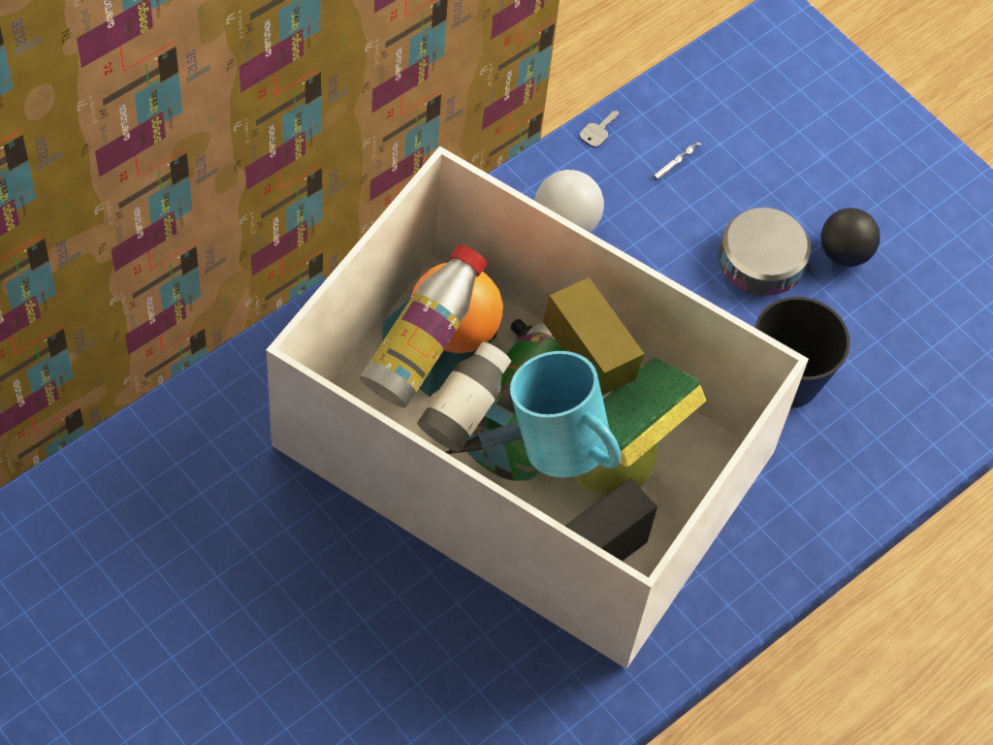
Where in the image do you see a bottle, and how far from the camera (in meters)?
(424, 329), 1.826 meters

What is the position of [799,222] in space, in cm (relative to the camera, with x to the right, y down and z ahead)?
(29.2, -14.4, 208.5)

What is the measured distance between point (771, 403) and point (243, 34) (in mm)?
783

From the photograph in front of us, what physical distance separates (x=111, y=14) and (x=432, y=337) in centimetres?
53.1

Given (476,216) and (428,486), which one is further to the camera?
(476,216)

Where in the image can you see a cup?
(809, 339)

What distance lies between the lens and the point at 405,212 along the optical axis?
75.91 inches

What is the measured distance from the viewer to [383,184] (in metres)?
2.745

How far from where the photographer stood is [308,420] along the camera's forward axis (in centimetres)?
187.3

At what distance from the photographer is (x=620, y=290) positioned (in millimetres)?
1926

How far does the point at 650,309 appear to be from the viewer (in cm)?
192.1

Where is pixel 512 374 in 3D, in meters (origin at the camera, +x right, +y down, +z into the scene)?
(0.014, 0.002, 1.916)

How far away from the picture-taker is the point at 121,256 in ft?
8.016

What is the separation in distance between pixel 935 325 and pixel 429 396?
49.4 cm

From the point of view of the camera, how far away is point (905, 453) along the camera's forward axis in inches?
78.74

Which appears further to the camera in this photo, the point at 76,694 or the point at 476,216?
the point at 476,216

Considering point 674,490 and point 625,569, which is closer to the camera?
point 625,569

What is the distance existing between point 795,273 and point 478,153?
2.907 feet

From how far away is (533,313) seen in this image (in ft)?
6.706
